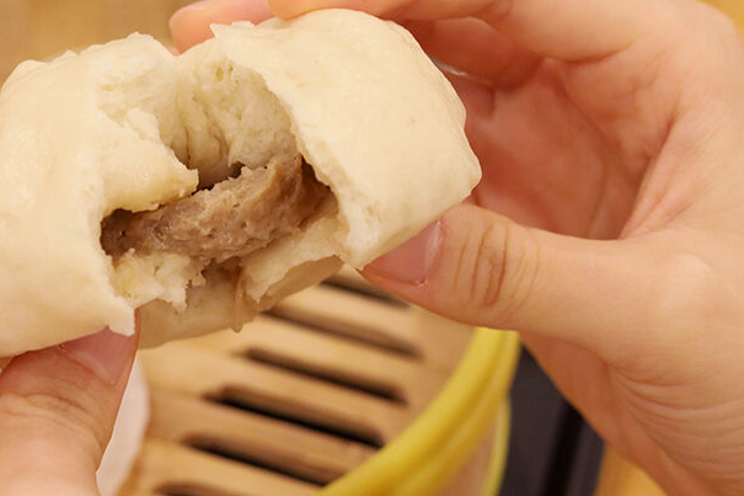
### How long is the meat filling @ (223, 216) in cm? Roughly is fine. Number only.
4

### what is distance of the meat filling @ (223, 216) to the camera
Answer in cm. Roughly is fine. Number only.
23

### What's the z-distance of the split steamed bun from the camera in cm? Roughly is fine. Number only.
23

